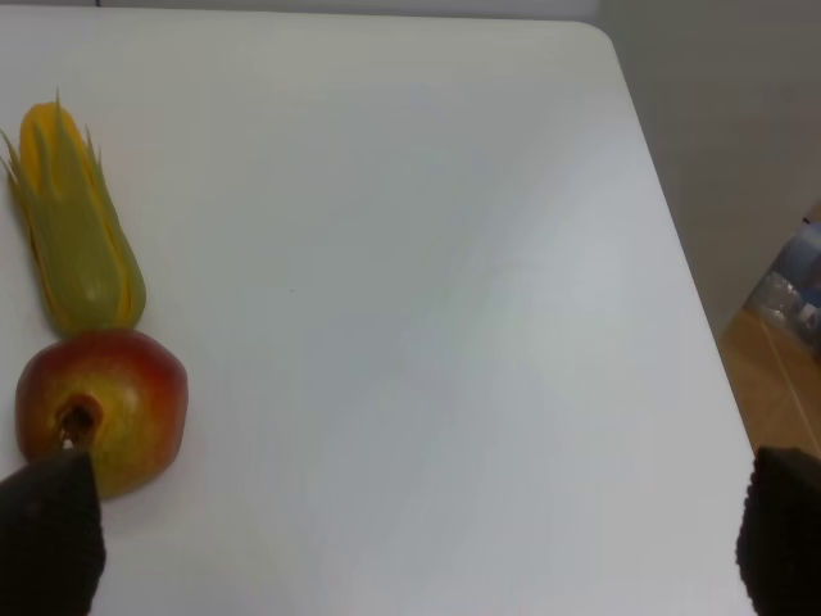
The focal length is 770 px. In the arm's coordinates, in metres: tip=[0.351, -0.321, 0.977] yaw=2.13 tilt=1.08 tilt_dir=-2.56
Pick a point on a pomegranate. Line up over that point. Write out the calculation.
Pomegranate: at (109, 404)
Spot straight below the gripper: below the picture
Offset right in the picture ~ -0.140 m
Offset up in the picture ~ 0.130 m
Picture right, in the arm's axes = (cos(yaw), sin(yaw)) = (cos(2.13), sin(2.13)) = (-0.531, 0.848)
Picture up, in the arm's axes = (-sin(yaw), cos(yaw)) = (-0.848, -0.531)
Move = offset right * picture right + offset up * picture up = -0.140 * (-0.531, 0.848) + 0.130 * (-0.848, -0.531) = (-0.036, -0.188) m
Goal = tip + move = (0.351, -0.321) + (-0.036, -0.188) = (0.315, -0.509) m
Length of the move = sqrt((-0.036)**2 + (-0.188)**2) = 0.191 m
Lined up already (within 0.02 m)? 0.191 >= 0.02, so no
